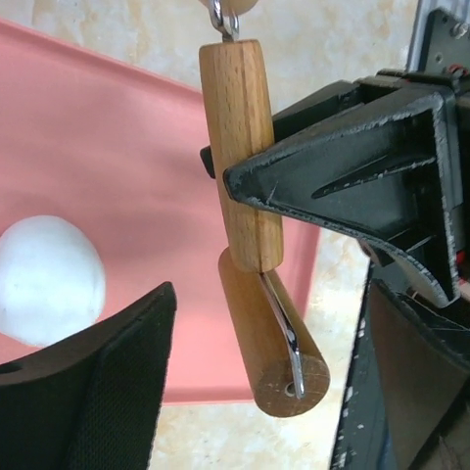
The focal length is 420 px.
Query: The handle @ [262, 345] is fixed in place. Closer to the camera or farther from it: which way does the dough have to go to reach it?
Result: closer
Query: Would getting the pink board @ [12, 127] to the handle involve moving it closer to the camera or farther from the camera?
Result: closer
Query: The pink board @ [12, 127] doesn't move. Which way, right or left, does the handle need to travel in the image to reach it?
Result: left
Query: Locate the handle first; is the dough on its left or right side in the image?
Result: left
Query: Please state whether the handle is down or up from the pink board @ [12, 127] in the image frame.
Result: down
